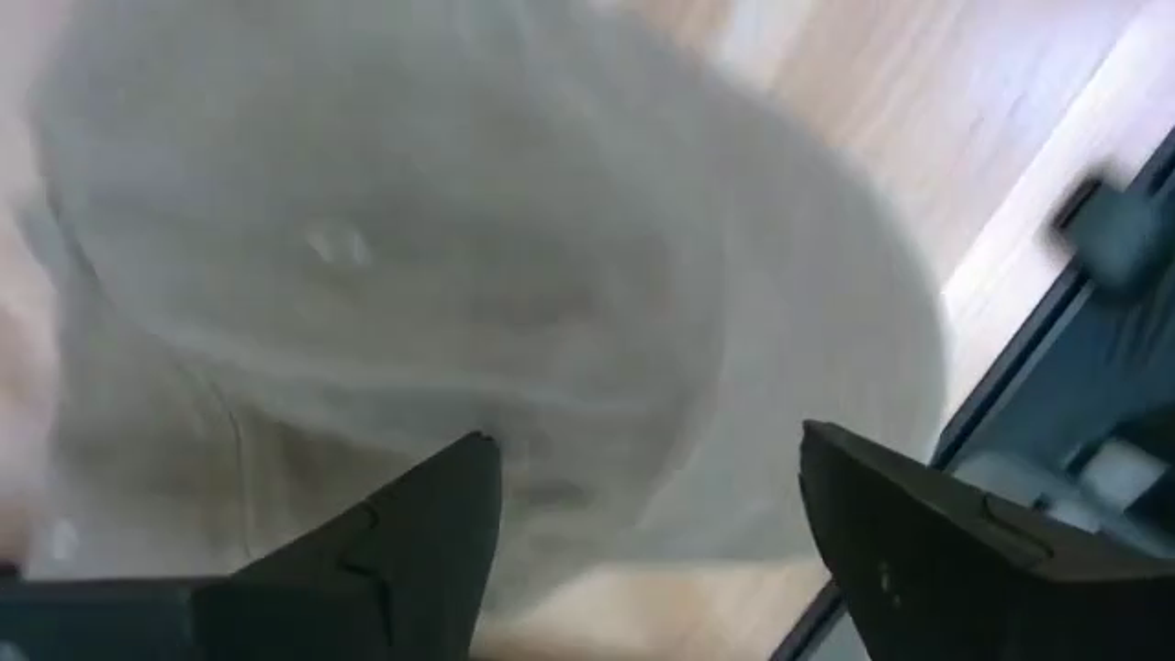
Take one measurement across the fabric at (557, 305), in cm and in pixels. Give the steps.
True span ≈ 26.0 cm
Edge pixels: (67, 305), (933, 305)
Span in pixels = 933 − 67 = 866 px
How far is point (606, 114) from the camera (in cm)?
15.6
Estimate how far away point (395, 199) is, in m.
0.15
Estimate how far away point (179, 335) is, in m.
0.14
